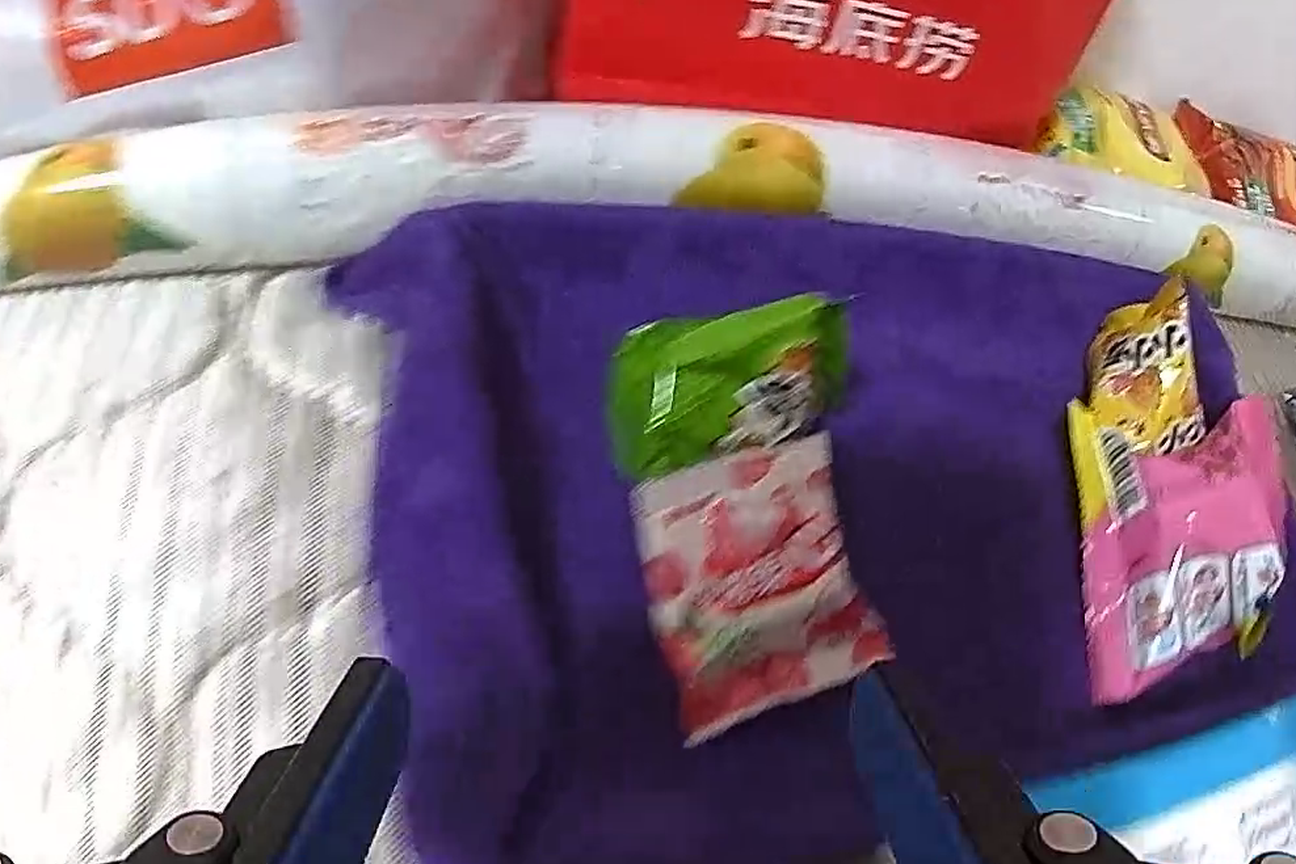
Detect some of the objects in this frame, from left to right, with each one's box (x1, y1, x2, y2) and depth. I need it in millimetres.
- green snack bag: [607, 294, 846, 480]; 220 mm
- pink snack bag: [609, 294, 892, 746]; 209 mm
- yellow snack bag: [1036, 84, 1211, 195]; 363 mm
- pink snack bag: [1069, 397, 1288, 705]; 217 mm
- yellow snack bag: [1086, 275, 1205, 455]; 265 mm

